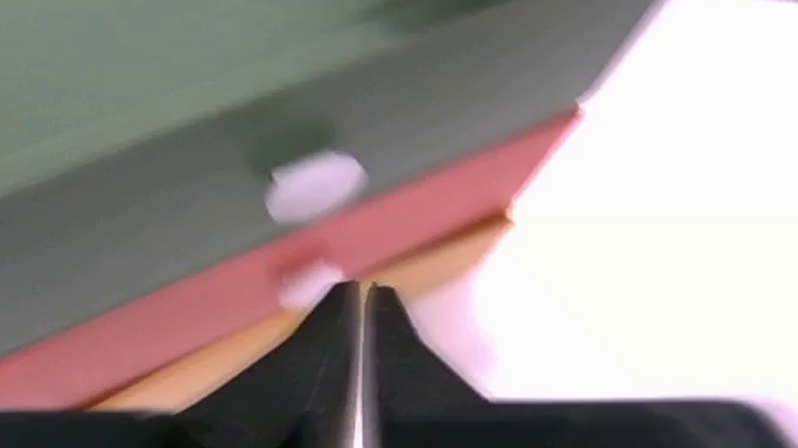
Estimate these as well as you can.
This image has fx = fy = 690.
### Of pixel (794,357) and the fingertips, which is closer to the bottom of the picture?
pixel (794,357)

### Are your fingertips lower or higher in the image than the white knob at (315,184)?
lower

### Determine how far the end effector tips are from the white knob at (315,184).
about 1.1 inches

